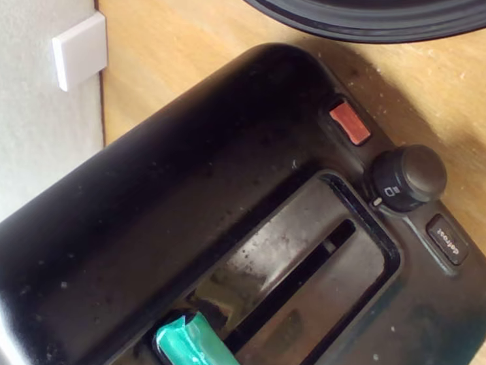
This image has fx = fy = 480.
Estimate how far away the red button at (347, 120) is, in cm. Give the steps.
Actual size ≈ 2.0 cm
Edges: (336, 106), (364, 140)
Size in the image = √((364 − 336)² + (140 − 106)²) = 44 px
Depth = focal length × actual size ÷ size in the image = 480 × 2.0 ÷ 44 = 21.8 cm
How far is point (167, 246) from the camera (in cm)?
18.9
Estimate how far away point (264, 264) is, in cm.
19.7
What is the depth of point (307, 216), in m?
0.207
